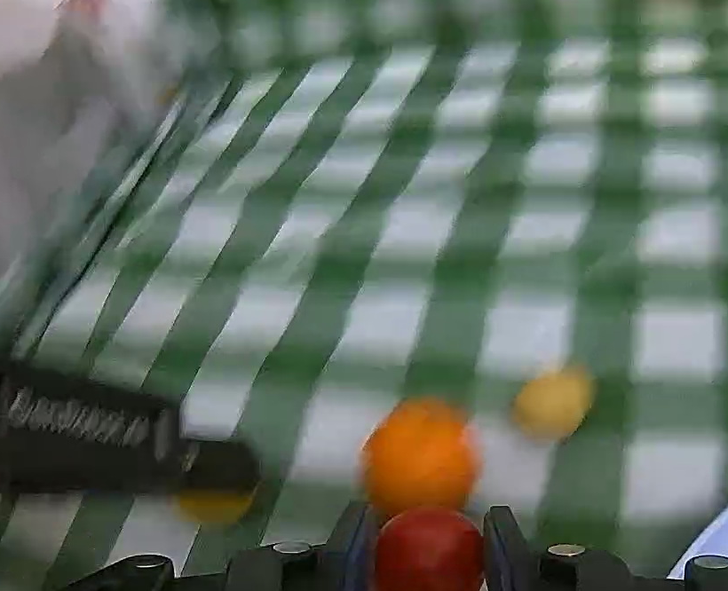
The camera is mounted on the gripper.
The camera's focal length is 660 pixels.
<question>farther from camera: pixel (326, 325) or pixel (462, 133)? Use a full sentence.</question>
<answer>Of pixel (326, 325) and pixel (462, 133), the one sitting further away is pixel (462, 133).</answer>
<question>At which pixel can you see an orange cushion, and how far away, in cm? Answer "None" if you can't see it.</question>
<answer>None</answer>
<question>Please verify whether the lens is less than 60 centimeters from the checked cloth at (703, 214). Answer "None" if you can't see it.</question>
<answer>yep</answer>
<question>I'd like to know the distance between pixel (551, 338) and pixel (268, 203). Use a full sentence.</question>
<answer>As the crow flies, pixel (551, 338) to pixel (268, 203) is 18 centimeters.</answer>
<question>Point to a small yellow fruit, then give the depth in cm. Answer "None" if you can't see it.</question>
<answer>(552, 400), 21 centimeters</answer>
